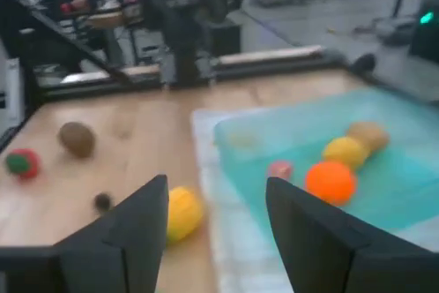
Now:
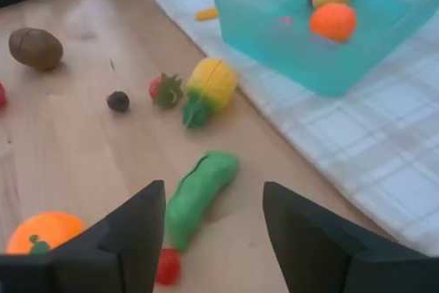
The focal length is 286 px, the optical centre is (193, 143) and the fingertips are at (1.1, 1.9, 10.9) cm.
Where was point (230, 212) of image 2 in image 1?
out of view
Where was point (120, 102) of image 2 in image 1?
[101, 205]
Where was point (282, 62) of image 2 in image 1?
[258, 209]
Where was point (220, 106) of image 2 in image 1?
[175, 239]
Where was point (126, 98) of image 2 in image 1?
[107, 203]
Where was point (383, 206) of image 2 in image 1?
out of view
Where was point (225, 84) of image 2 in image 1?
[183, 218]
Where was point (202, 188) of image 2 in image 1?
out of view
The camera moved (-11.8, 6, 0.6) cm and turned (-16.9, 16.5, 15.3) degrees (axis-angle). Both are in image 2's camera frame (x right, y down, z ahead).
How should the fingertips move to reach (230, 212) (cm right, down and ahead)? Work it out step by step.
Same point in image 1: out of view, so can't triangulate
Estimated depth: about 23.5 cm
Right of the camera = (x - centre x) * depth / focal length = (230 - 193) * 23.5 / 286 = 3.0 cm
Down from the camera = (y - centre y) * depth / focal length = (212 - 143) * 23.5 / 286 = 5.7 cm
From the fingertips = (right, down, depth) - fingertips = (3.0, 5.7, 23.5) - (1.1, 1.9, 10.9) = (1.9, 3.8, 12.6) cm
Between the fingers? no
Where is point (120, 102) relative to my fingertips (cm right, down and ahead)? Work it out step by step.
Same point in image 1: (101, 205)
Lens distortion: small
Corrected for the turn = (101, 205) rotated by (16.9, -16.5, -15.3) degrees = (15, 159)
Parallax in x = 15 - 120 = -105 px
Pixels from centre = 15 - 193 = -178 px
Depth = (focal length * move right - pixels from centre * move ahead) / parallax = (286 * (-11.8) - (-178) * 0.6) / (-105) = (-3374.8 - (-106.8)) / (-105) = -3268 / (-105) = 31.1 cm
Right of the camera = (x - centre x) * depth / focal length = (120 - 193) * 31.1 / 286 = -7.9 cm
Down from the camera = (y - centre y) * depth / focal length = (102 - 143) * 31.1 / 286 = -4.5 cm
From the fingertips = (right, down, depth) - fingertips = (-7.9, -4.5, 31.1) - (1.1, 1.9, 10.9) = (-9.0, -6.4, 20.2) cm
Between the fingers? no
